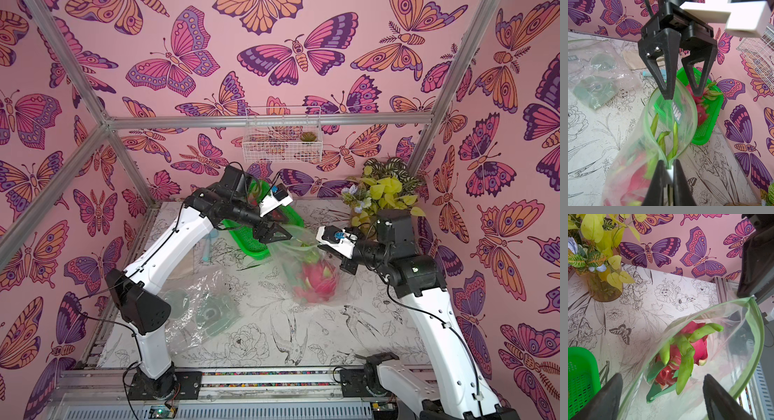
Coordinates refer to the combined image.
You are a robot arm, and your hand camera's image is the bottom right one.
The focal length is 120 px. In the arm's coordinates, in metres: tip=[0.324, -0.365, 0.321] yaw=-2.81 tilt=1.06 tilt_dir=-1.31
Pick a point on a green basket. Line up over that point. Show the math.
Green basket: at (582, 365)
Where the gripper would land: (651, 392)
Gap right in the picture ~ -0.197 m
Gap up in the picture ~ 0.059 m
Picture right, in the arm's axes = (cos(yaw), sin(yaw)) = (cos(-2.81), sin(-2.81)) = (-0.946, -0.326)
Picture up, in the arm's axes = (-sin(yaw), cos(yaw)) = (0.326, -0.946)
Move = gap right * picture right + gap up * picture up = -0.197 * (-0.946, -0.326) + 0.059 * (0.326, -0.946) = (0.206, 0.008) m
Target = tip + move = (0.324, -0.365) + (0.206, 0.008) = (0.530, -0.357) m
Distance to move = sqrt(0.206**2 + 0.008**2) = 0.206 m
Lined up before moving (within 0.02 m)? 0.206 >= 0.02, so no
